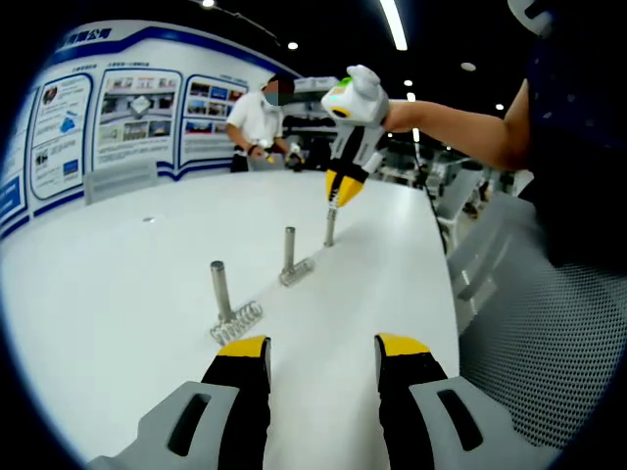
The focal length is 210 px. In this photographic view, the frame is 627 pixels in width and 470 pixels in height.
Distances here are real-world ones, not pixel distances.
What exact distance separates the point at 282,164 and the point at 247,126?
1.404ft

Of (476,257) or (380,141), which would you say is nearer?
(380,141)

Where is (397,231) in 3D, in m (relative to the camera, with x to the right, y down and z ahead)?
(0.182, -0.020, 0.458)

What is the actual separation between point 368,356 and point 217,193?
0.690 metres

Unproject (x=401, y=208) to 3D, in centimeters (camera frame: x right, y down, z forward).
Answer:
(30.0, -11.7, 70.9)

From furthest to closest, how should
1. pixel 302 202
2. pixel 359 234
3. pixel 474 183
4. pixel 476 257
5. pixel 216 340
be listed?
pixel 474 183 > pixel 302 202 > pixel 359 234 > pixel 476 257 > pixel 216 340

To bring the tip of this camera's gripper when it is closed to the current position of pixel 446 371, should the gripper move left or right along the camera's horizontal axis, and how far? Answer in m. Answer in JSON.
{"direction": "right", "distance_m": 0.109}

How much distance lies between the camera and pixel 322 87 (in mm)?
2021

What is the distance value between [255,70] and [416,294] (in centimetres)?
312.5

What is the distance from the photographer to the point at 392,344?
9.1 centimetres

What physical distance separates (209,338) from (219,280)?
5.5 centimetres

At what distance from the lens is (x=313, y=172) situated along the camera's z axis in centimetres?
152.2

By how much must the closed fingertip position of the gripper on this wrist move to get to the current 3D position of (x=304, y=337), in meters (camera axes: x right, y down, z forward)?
(-0.016, 0.026, 0.051)

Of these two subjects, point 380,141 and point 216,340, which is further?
point 380,141

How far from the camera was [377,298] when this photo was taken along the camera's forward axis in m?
0.227

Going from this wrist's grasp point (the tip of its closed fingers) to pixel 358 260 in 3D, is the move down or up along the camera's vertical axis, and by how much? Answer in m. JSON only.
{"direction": "up", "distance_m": 0.028}

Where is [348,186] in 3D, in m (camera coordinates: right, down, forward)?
(0.042, -0.075, 0.283)

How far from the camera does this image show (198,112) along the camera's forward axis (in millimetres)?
1682

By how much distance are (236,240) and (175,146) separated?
6.974 ft

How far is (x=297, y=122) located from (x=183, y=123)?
1388mm

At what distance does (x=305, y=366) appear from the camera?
5.43 inches

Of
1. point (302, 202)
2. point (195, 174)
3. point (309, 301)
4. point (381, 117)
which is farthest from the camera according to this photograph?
point (195, 174)

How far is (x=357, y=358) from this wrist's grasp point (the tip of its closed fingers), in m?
0.058

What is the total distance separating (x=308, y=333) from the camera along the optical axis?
0.171 meters

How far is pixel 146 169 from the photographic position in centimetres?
72.5

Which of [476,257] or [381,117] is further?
[476,257]

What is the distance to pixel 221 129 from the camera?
80.61 inches
